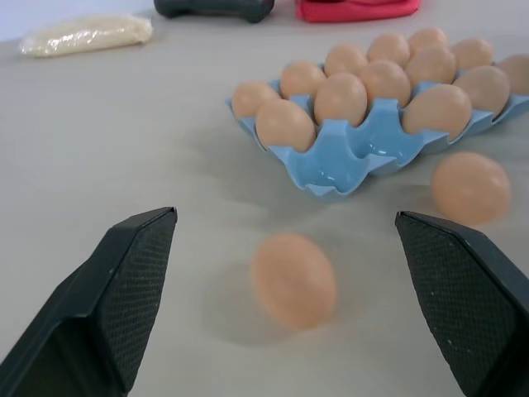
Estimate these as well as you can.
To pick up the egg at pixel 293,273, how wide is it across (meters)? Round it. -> 0.03 metres
